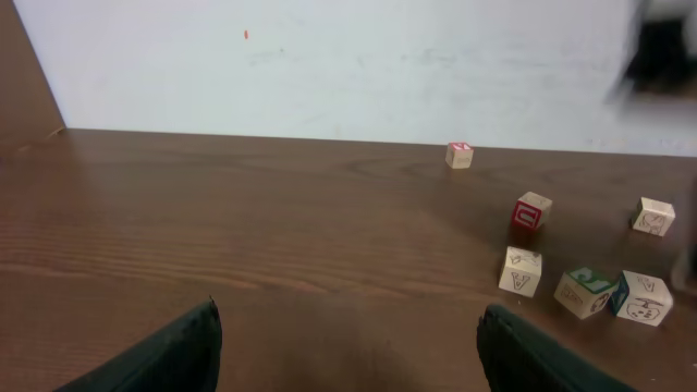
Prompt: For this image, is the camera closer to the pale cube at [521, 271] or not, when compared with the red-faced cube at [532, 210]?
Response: yes

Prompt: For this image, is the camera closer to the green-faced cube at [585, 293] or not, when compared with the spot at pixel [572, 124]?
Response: yes

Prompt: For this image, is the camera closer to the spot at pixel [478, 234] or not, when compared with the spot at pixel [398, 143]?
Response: yes

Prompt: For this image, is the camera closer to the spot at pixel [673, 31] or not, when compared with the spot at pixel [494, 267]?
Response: yes

